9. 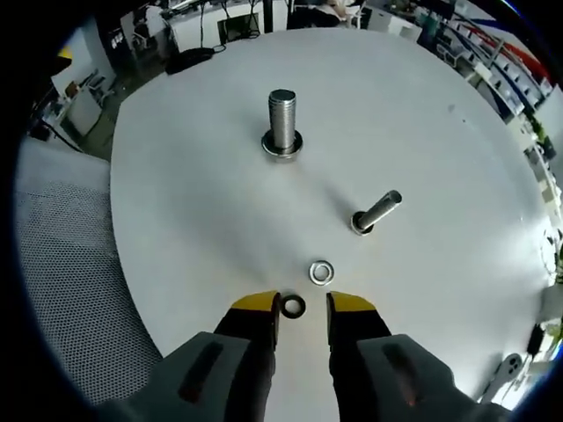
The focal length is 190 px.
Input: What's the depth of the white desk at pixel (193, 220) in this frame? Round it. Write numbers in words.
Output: Fourteen centimetres
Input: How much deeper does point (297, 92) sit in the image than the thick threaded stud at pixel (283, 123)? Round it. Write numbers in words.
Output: Eight centimetres
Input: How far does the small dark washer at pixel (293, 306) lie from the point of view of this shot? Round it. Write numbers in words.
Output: Twelve centimetres
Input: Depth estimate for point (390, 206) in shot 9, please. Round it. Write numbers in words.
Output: Nine centimetres
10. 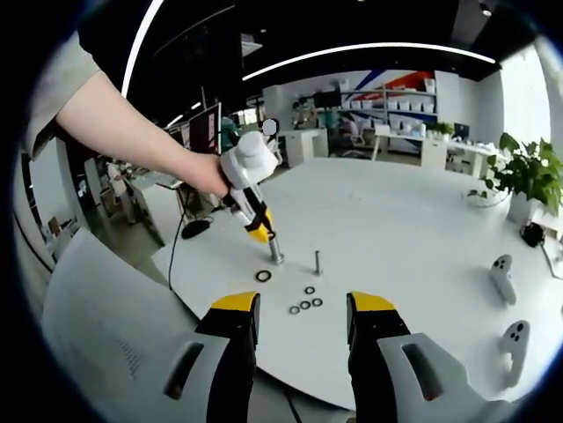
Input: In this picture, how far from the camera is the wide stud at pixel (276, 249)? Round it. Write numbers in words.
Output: Thirty-eight centimetres
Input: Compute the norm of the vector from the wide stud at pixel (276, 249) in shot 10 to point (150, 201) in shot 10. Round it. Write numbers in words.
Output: One hundred eighty-one centimetres
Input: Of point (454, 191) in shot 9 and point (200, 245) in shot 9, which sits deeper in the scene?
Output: Point (454, 191) in shot 9
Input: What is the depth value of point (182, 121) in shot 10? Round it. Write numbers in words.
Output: Four hundred seventy-one centimetres
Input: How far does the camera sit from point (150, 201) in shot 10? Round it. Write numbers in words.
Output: One hundred forty-seven centimetres
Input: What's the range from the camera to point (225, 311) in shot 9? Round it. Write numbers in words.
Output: Twelve centimetres
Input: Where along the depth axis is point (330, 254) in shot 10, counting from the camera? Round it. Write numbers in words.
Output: Forty-one centimetres
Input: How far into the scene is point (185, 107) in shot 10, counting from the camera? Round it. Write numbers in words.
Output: Four hundred fifty centimetres
